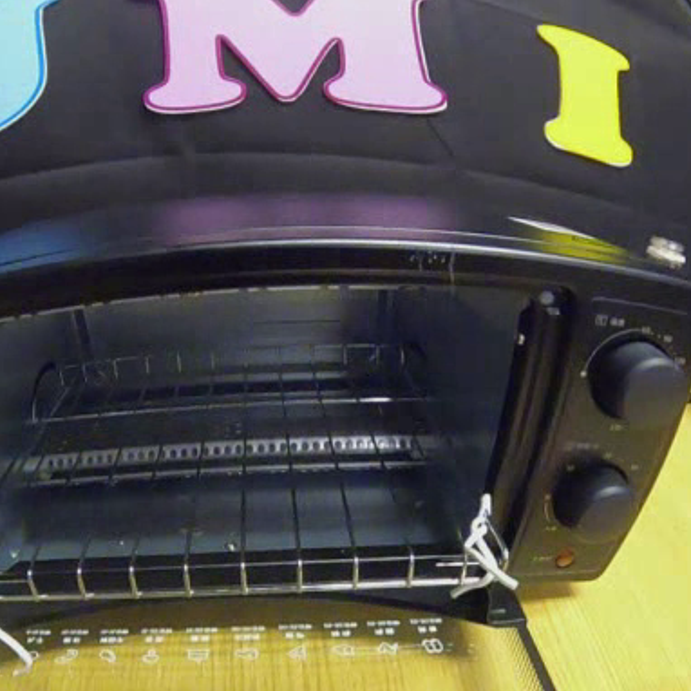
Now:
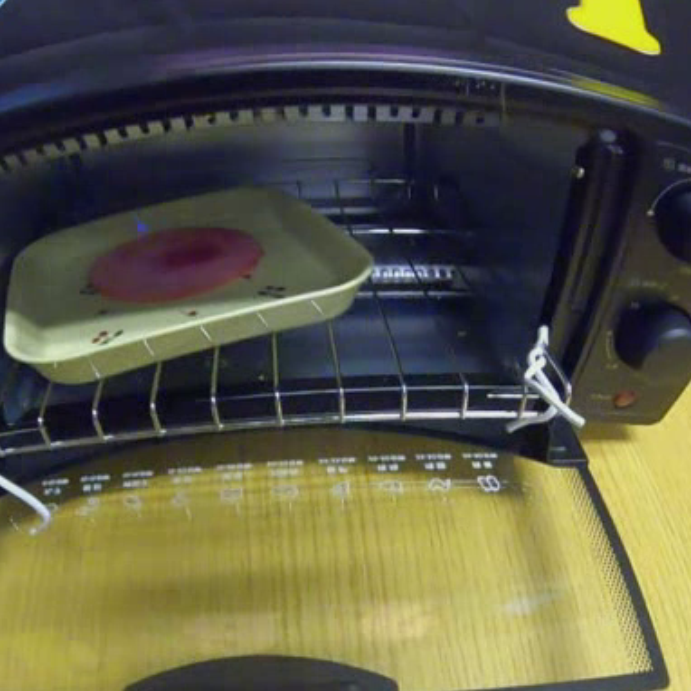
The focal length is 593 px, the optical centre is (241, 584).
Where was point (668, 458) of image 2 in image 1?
[608, 607]
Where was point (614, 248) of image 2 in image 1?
[551, 411]
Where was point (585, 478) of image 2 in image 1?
[523, 636]
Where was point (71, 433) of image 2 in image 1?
[56, 588]
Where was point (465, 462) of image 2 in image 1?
[412, 627]
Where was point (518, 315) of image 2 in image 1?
[466, 482]
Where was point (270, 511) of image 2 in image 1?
[234, 671]
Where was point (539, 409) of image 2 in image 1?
[479, 576]
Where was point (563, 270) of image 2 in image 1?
[505, 437]
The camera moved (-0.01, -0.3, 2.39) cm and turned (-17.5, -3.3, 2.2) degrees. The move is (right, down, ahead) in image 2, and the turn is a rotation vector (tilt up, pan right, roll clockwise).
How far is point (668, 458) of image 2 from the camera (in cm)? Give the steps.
Same point in image 1: (608, 607)
Lens distortion: too large to triangulate
Depth ≈ 24.9 cm
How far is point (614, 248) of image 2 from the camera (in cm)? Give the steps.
Same point in image 1: (551, 411)
Lens distortion: too large to triangulate
Depth ≈ 14.7 cm
